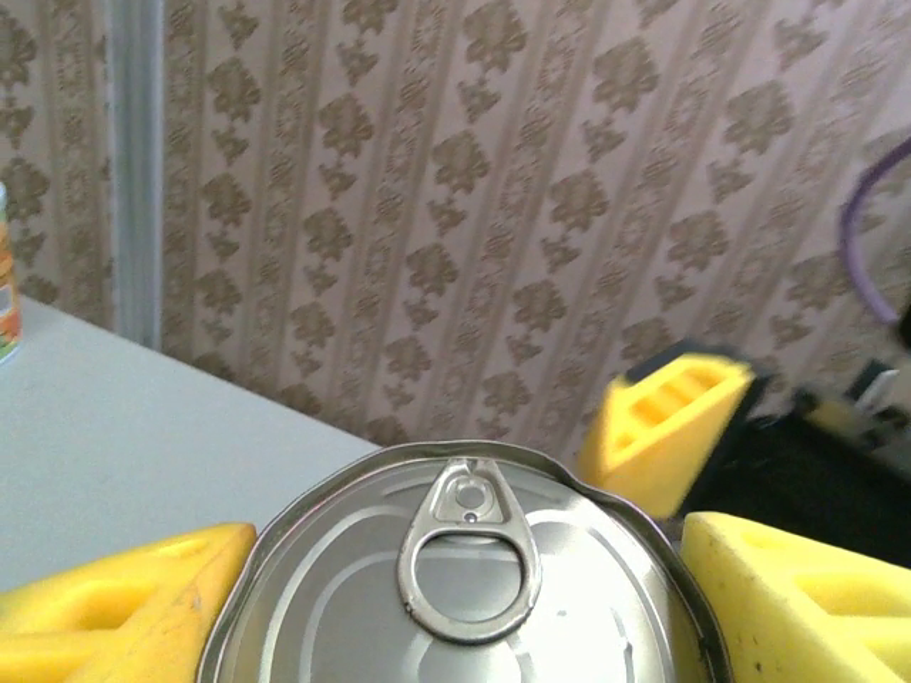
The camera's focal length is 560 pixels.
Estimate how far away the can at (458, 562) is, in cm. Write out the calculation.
Physical span ≈ 6.8 cm
Edges: (248, 562), (681, 562)
Span in pixels = 681 - 248 = 433 px
Distance from the camera = focal length * physical span / span in pixels = 560 * 6.8 / 433 = 8.8 cm
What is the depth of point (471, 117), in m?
0.611
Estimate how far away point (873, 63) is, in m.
0.521
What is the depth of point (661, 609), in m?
0.083
